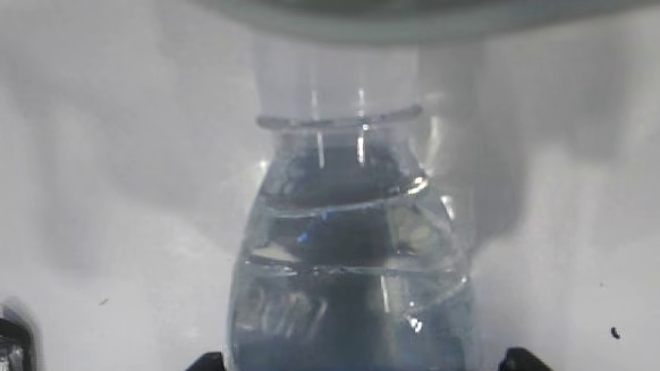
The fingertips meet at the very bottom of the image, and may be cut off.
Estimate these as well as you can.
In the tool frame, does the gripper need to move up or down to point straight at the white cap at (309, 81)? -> up
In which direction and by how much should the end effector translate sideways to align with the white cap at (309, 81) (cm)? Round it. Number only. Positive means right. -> -1
